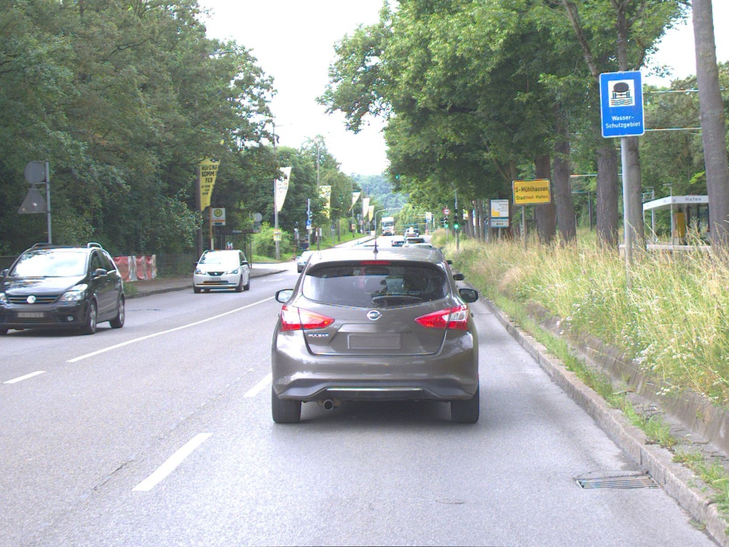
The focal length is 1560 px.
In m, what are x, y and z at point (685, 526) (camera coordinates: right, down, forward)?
(1.80, 1.41, 8.74)

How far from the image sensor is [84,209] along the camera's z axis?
4918 centimetres

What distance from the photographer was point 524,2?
28265 millimetres

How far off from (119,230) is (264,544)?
5370 centimetres

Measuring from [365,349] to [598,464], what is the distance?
7.80 ft

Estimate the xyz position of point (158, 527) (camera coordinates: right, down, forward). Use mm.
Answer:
(-1134, 1389, 8605)

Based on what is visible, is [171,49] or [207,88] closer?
[171,49]

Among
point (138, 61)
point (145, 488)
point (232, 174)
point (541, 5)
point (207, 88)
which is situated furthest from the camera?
point (232, 174)

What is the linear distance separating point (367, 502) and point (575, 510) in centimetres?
124

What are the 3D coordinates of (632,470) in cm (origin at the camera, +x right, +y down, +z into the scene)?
(186, 135, 1081)

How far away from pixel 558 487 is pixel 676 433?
3.76 feet

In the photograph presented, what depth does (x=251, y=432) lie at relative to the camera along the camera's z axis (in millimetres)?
13037

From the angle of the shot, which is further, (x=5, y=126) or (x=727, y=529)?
(x=5, y=126)

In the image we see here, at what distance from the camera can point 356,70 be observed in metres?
51.5

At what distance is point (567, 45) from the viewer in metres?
32.9

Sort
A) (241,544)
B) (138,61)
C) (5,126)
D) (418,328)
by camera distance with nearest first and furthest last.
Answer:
(241,544) → (418,328) → (5,126) → (138,61)

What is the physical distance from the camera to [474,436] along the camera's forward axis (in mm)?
12862

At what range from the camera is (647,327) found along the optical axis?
49.1ft

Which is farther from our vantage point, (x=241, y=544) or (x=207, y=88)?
(x=207, y=88)

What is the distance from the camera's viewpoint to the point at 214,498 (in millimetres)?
9654

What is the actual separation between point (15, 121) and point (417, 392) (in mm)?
30039

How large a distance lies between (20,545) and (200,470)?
9.33 ft

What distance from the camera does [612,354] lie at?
56.6ft
